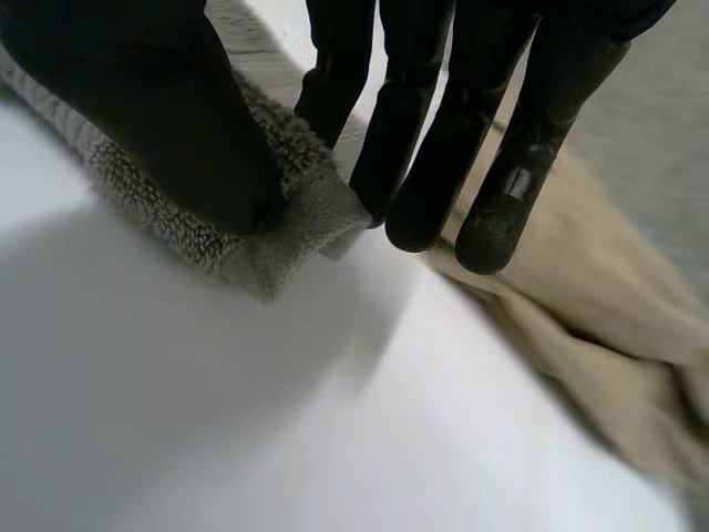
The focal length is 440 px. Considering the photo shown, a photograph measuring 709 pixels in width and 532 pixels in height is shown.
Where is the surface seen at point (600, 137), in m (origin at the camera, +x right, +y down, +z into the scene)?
(0.334, -0.166, 0.577)

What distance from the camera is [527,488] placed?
0.180 meters

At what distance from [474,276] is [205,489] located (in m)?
0.167

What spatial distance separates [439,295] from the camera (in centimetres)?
21.5

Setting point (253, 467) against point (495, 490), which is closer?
point (253, 467)

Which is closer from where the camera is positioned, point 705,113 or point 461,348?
point 461,348

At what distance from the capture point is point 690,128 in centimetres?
53.6

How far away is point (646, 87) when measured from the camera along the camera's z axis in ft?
1.757

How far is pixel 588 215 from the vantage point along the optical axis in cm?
22.0

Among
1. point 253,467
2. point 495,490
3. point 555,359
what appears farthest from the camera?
point 555,359

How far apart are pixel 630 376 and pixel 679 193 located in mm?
476

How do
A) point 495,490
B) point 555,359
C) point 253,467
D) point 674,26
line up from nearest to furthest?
point 253,467 < point 495,490 < point 555,359 < point 674,26

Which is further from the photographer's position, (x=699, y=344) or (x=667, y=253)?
(x=667, y=253)

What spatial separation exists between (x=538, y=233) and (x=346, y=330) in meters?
0.106

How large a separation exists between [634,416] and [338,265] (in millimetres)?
178

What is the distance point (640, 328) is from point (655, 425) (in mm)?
66

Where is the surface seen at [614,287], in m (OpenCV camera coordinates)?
(0.121, 0.012, 0.200)

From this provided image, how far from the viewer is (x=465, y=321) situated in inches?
8.55

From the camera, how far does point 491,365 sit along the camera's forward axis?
213 millimetres

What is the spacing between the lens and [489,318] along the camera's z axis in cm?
23.0

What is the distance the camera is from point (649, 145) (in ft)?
1.837

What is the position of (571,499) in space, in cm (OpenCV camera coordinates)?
(9.9, 10.6, 19.4)

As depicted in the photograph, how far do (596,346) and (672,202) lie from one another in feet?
1.580
